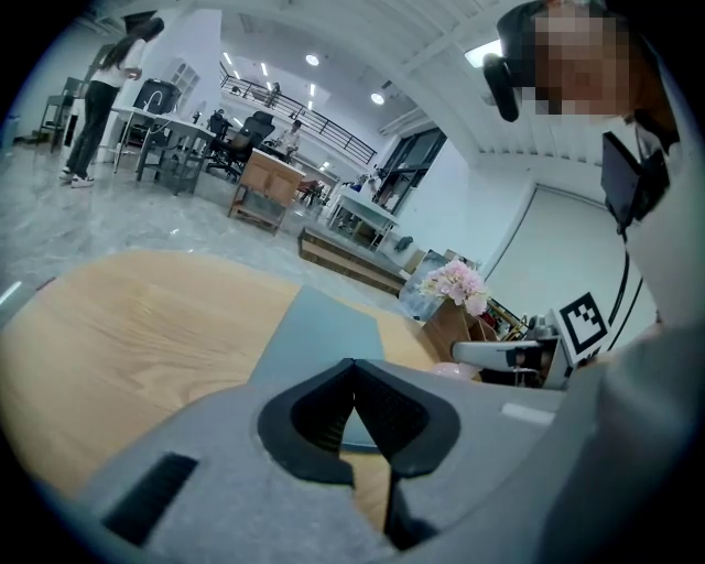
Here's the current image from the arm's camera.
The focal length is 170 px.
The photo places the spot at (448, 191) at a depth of 271cm.
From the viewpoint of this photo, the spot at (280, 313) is 20cm away.
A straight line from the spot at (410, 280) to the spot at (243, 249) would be 197cm long.
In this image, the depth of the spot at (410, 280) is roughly 221cm.
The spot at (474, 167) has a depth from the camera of 229cm.
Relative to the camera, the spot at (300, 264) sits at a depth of 150cm.
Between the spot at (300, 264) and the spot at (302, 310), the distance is 135cm.
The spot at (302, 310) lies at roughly 23cm from the camera.
